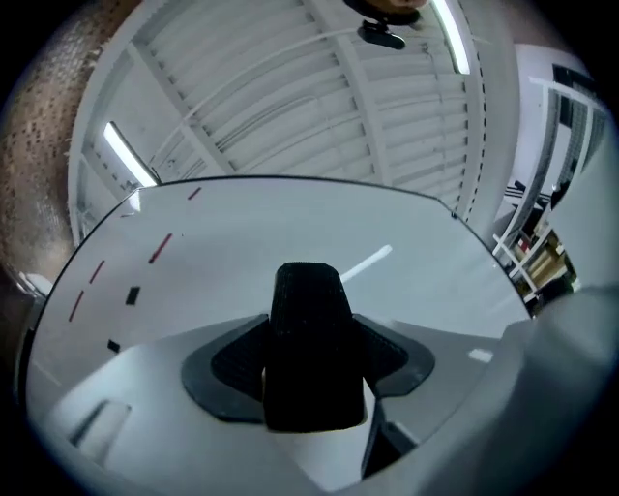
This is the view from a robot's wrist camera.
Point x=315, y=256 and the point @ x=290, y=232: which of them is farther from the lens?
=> The point @ x=290, y=232 lies farther out.
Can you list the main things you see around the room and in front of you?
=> White surface, black gripper, ceiling lights, shelving
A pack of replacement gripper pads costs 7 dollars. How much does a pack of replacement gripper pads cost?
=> 7 dollars
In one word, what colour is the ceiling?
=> White
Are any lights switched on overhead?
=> Yes, they are on.
